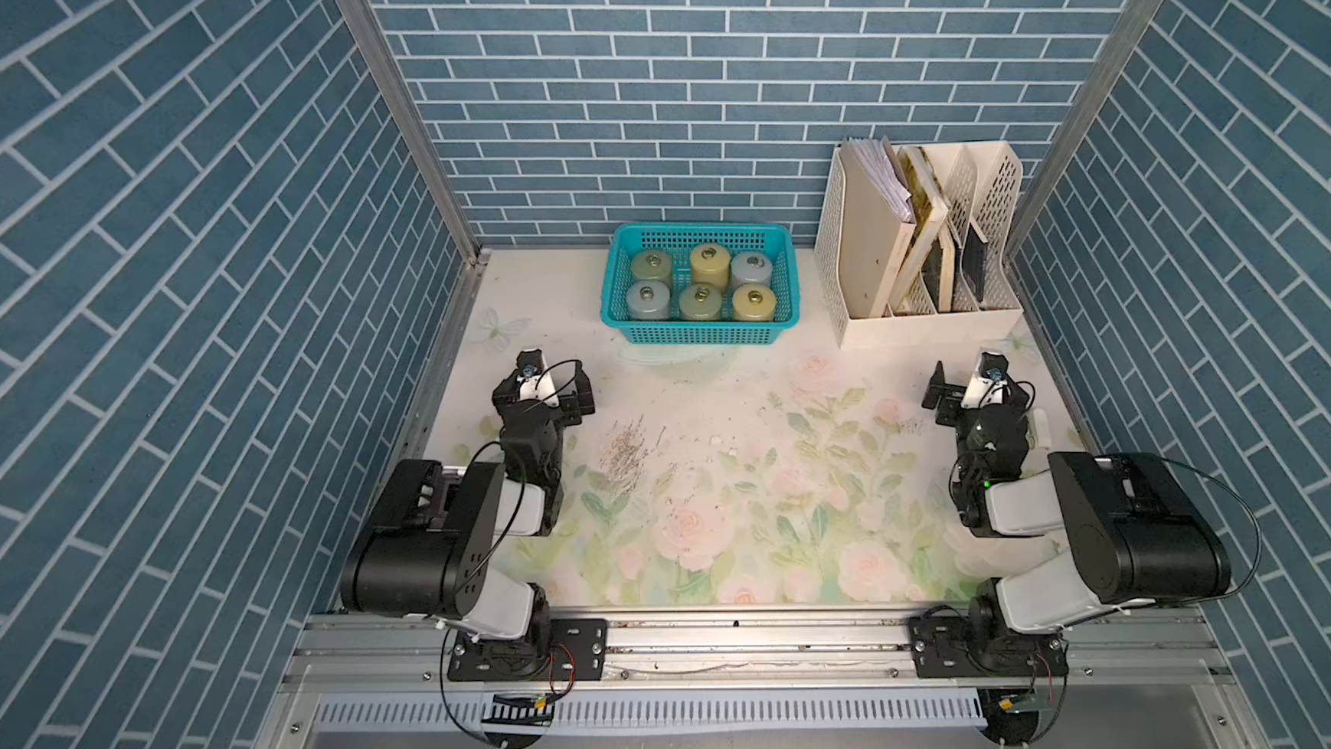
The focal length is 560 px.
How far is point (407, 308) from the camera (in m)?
1.03
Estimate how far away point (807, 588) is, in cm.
81.0
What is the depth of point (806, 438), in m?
0.95
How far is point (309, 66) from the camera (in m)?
0.79
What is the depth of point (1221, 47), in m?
0.75
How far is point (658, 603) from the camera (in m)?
0.80
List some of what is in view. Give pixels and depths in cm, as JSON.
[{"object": "papers in organizer", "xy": [875, 158], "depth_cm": 96.3}, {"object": "yellow book in organizer", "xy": [922, 208], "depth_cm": 94.3}]
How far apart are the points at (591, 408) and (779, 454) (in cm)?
31.7
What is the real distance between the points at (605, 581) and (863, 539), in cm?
38.7
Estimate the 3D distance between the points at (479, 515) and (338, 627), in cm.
52.6
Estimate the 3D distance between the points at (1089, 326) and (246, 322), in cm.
127.7
